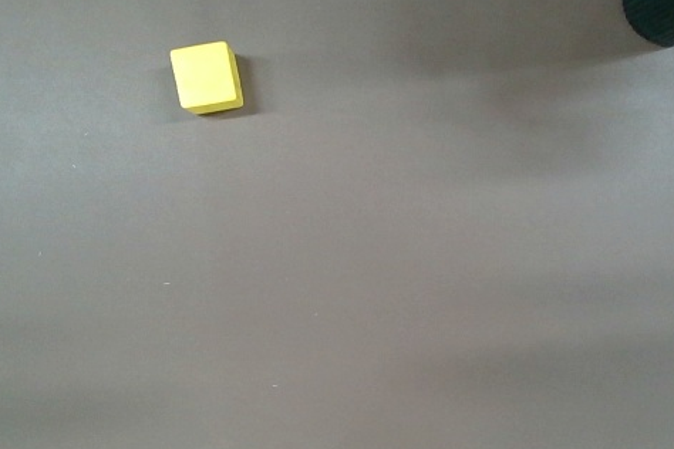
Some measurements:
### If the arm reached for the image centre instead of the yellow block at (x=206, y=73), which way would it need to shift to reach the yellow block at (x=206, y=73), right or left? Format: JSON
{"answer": "left"}

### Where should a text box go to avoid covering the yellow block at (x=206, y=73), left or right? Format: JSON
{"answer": "right"}

